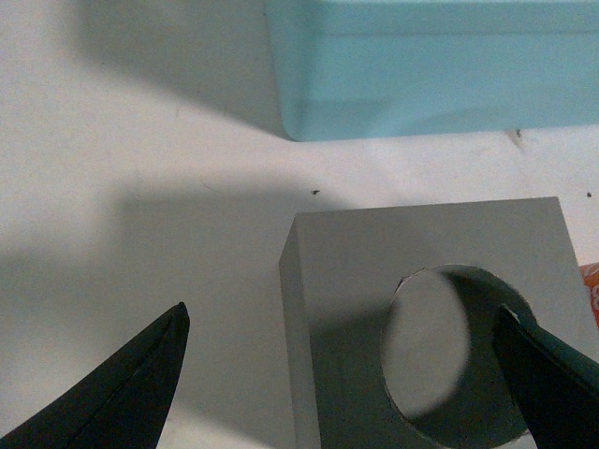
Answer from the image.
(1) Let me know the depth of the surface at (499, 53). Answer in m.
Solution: 0.139 m
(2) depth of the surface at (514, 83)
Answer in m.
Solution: 0.163 m
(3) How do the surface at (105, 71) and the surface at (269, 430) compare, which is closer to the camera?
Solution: the surface at (269, 430)
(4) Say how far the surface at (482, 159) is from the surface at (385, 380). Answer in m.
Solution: 0.158 m
